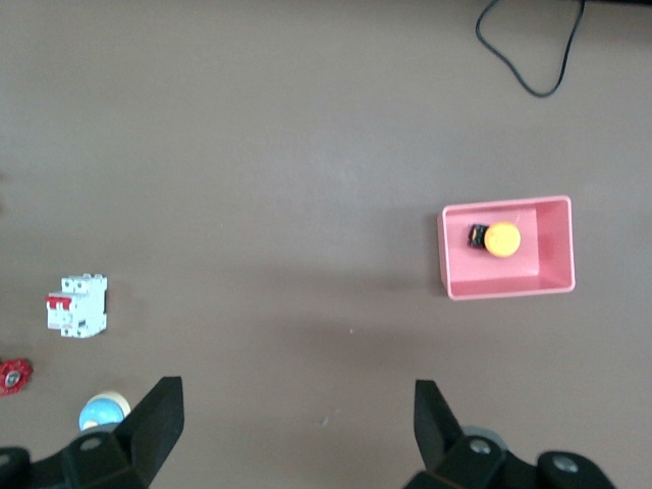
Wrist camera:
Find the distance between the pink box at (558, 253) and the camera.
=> Somewhere near 47 cm.
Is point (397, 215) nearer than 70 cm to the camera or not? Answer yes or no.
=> yes
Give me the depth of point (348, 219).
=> It's about 53 cm away.
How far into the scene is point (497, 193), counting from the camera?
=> It's about 52 cm away.
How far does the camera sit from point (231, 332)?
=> It's 55 cm away.
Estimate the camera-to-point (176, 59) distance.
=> Its depth is about 53 cm.
